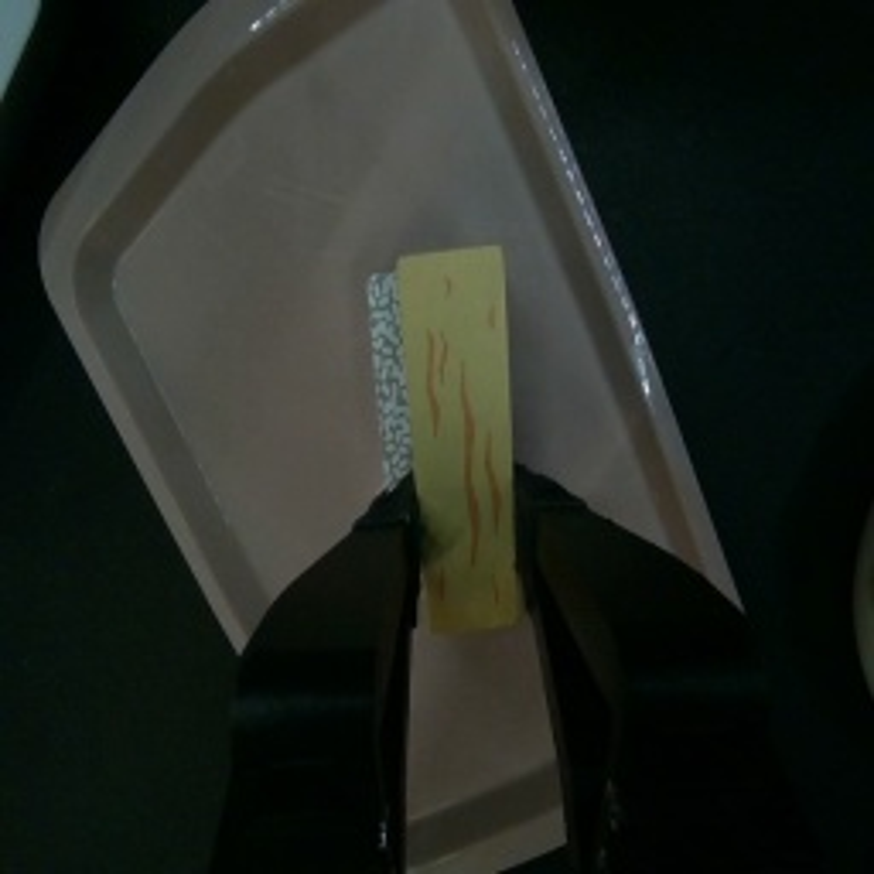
What horizontal direction, left or right, takes the egg block at (455, 414) to the pink tray at (244, 244) in this picture? left
Toward which side of the frame must the pink tray at (244, 244) be moved to get to the rice? Say left or right. right
Is the egg block at (455, 414) narrow enough for gripper fingers that max out at 4 cm? Reply YES or NO. YES
Which way does the egg block at (455, 414) have to go in the picture to reach the pink tray at (244, 244)? Up or down? up
